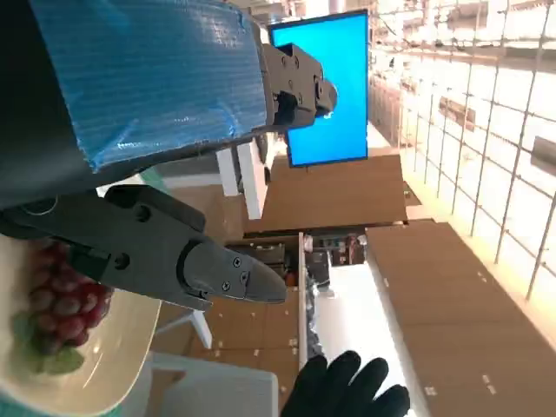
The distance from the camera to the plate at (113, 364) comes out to 0.4 m.
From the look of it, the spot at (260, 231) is 3.6 m from the camera.
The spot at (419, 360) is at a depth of 1.9 m.
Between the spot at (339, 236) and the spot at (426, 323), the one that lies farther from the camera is the spot at (339, 236).
